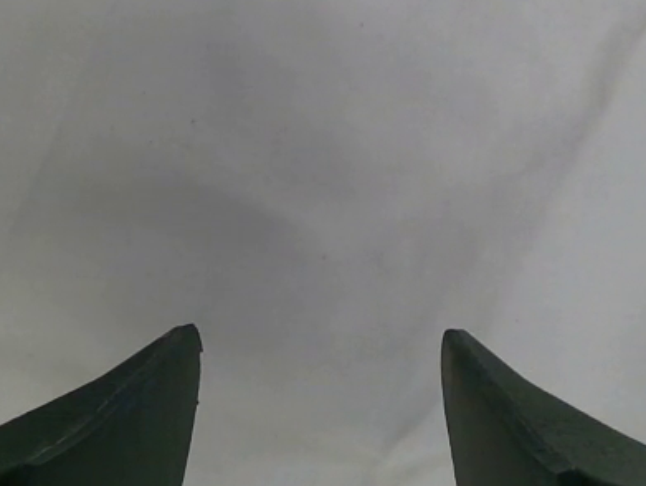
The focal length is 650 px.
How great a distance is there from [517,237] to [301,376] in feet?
0.27

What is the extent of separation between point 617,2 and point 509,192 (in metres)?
0.06

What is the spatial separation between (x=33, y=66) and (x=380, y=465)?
15.9cm

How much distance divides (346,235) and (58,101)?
0.277 ft

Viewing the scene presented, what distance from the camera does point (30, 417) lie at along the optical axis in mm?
95

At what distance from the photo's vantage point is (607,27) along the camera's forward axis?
188 mm

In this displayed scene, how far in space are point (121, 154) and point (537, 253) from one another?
129 mm

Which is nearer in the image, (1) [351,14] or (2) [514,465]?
(2) [514,465]

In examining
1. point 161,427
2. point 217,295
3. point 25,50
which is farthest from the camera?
point 217,295

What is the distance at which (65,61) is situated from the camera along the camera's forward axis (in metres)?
0.16

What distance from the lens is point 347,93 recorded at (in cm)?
17.9

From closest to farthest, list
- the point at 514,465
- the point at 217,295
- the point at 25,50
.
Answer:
the point at 514,465 → the point at 25,50 → the point at 217,295

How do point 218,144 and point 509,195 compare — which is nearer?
point 218,144

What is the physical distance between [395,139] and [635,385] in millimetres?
131

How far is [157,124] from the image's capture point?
173 mm

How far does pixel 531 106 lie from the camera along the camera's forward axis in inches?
7.49

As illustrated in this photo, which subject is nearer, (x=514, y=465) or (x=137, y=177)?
(x=514, y=465)

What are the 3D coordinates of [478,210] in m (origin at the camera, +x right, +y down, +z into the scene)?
(0.047, -0.010, 0.197)

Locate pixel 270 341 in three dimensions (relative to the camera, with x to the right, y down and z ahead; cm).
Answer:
(-1.6, 3.0, 19.6)

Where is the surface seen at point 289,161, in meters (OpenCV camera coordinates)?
(-0.009, -0.023, 0.182)

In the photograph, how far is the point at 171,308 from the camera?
18.7 centimetres

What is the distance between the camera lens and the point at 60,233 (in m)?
0.18

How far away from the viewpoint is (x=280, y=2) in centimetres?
16.9
